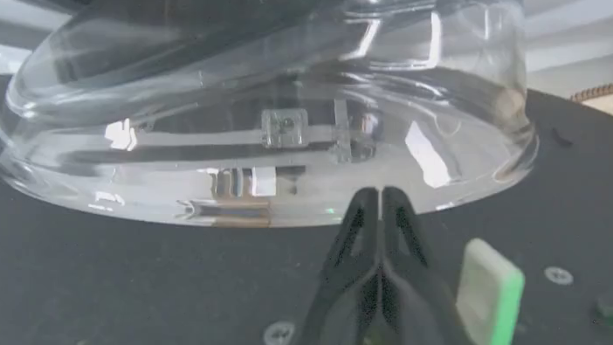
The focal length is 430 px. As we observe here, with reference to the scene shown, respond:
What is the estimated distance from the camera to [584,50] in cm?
39.1

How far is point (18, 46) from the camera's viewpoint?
373 mm

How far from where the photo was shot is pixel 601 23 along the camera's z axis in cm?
30.8

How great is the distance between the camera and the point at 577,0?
11.76 inches
